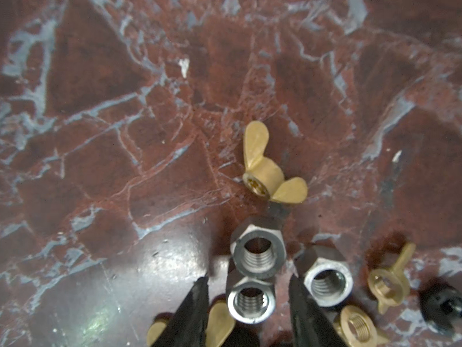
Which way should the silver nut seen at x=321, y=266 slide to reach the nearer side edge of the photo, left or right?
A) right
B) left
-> A
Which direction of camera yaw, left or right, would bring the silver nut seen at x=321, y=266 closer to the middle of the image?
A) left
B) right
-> B
